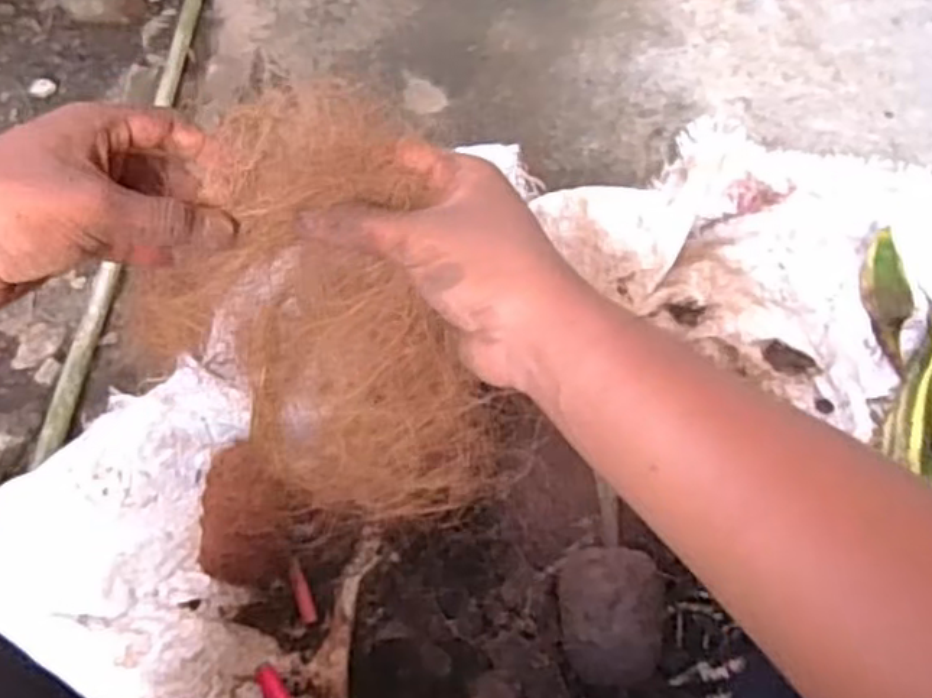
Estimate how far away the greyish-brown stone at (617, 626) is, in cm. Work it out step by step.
Edge pixels: (610, 546), (610, 688)
Actual size ≈ 11.0 cm
Size in pixels = 688 − 546 = 142 px
Focal length ≈ 910 px
Depth = focal length × actual size / size in pixels = 910 × 11.0 / 142 = 70.5 cm
